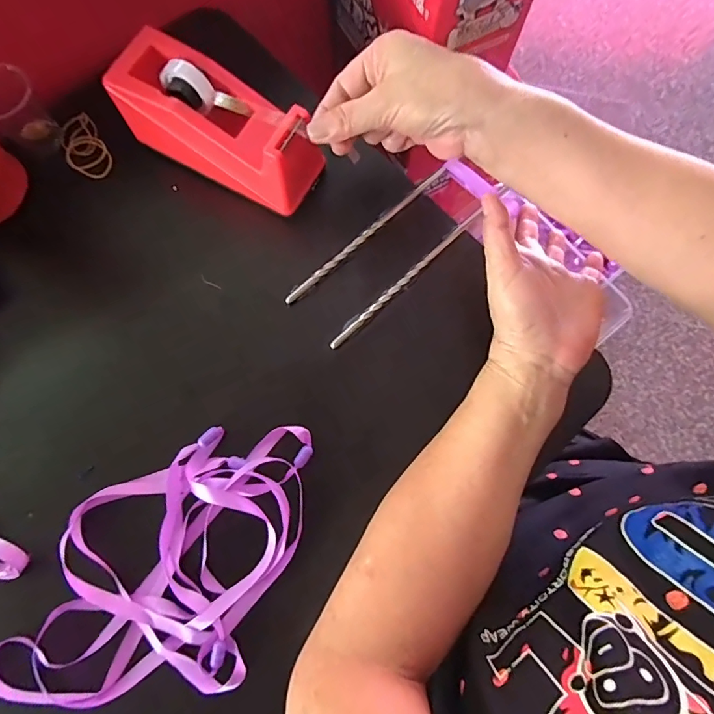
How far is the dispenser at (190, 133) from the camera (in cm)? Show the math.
Endpoints: (109, 67), (317, 179)
Actual size ≈ 17.7 cm
Size in pixels = √((317 - 109)² + (179 - 67)²) = 236 px
Focal length ≈ 470 px
Distance from the camera = focal length × actual size / size in pixels = 470 × 17.7 / 236 = 35.2 cm
